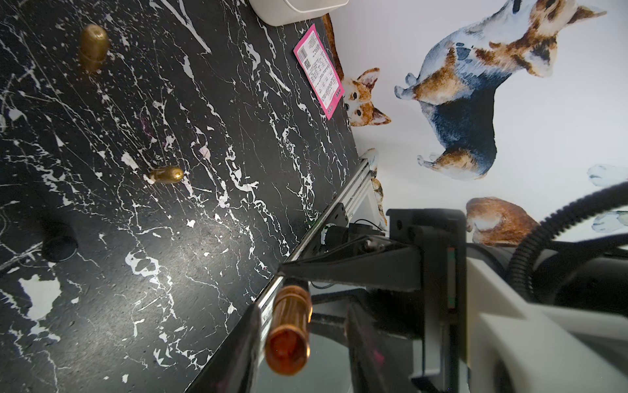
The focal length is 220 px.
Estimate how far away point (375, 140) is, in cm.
67.3
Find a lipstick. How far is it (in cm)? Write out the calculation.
Position in the image: (289, 326)
Edge pixels: (269, 329), (308, 331)
Size in pixels = √((308 - 269)² + (331 - 329)²) = 39 px
Physical size ≈ 1.7 cm
Depth = focal length × physical size / size in pixels = 220 × 1.7 / 39 = 9.6 cm
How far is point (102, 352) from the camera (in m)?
0.246
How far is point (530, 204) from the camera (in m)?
0.532
